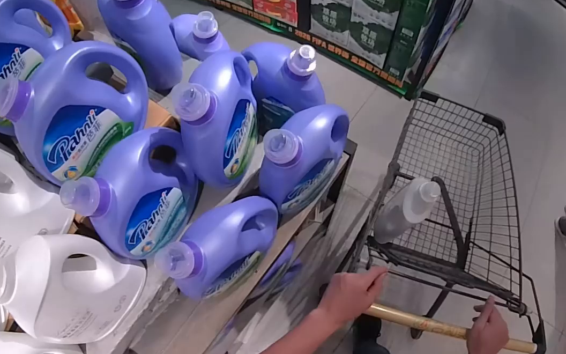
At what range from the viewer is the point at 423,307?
4.784 feet

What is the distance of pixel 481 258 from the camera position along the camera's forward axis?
3.162 feet

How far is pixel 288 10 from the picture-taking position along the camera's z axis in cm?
195.1

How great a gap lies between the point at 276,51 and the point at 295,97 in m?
0.105

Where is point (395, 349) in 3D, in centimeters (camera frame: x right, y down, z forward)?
(55.3, 85.0, 140.5)

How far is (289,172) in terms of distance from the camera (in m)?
0.580

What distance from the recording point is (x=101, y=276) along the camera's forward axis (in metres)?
0.475

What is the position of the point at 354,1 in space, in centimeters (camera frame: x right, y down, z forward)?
(38.1, -96.7, 160.0)

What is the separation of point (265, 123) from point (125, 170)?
0.413 metres

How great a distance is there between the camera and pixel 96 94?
1.393 ft

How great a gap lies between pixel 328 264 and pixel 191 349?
3.329 feet

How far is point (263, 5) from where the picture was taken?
2.081 meters

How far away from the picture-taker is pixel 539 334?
0.539m

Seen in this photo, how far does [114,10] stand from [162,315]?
645mm

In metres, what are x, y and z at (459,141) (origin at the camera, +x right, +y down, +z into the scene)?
(0.735, -0.155, 1.234)

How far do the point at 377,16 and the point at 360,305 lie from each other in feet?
5.050

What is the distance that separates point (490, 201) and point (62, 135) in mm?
1256

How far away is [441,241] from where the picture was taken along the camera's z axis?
3.831 feet
